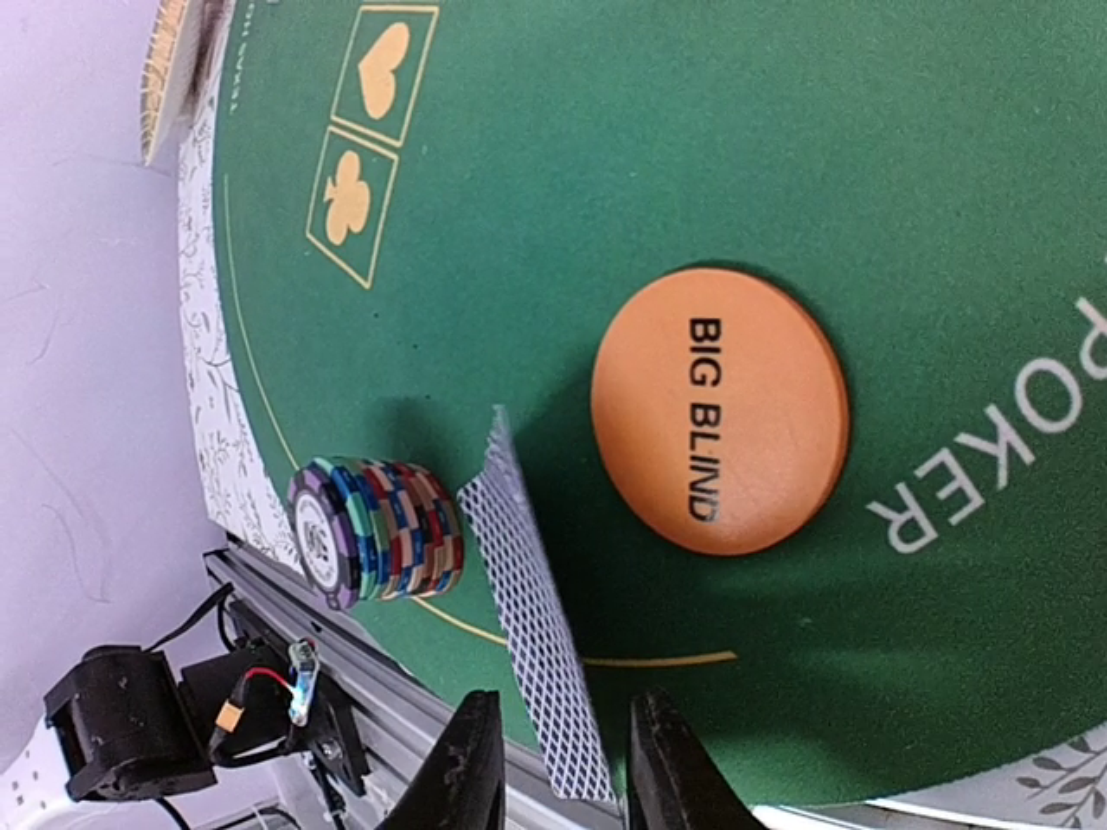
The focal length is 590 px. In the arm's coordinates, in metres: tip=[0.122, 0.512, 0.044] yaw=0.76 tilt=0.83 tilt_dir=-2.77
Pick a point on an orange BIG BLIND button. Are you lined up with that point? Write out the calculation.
Orange BIG BLIND button: pixel (720, 405)
Spot straight below the gripper: (661, 651)
Gap right in the picture ≈ 0.012 m
Gap up in the picture ≈ 0.052 m
Picture right, in the arm's axes = (cos(yaw), sin(yaw)) = (cos(0.76), sin(0.76)) = (0.725, 0.689)
Picture up, in the arm's axes = (-sin(yaw), cos(yaw)) = (-0.689, 0.725)
Move = gap right × picture right + gap up × picture up = 0.012 × (0.725, 0.689) + 0.052 × (-0.689, 0.725) = (-0.027, 0.046) m
Goal = tip + move = (0.122, 0.512) + (-0.027, 0.046) = (0.095, 0.558) m
Length of the move = √((-0.027)² + 0.046²) = 0.053 m
Lined up (within 0.02 m)? 0.053 ≥ 0.02, so no
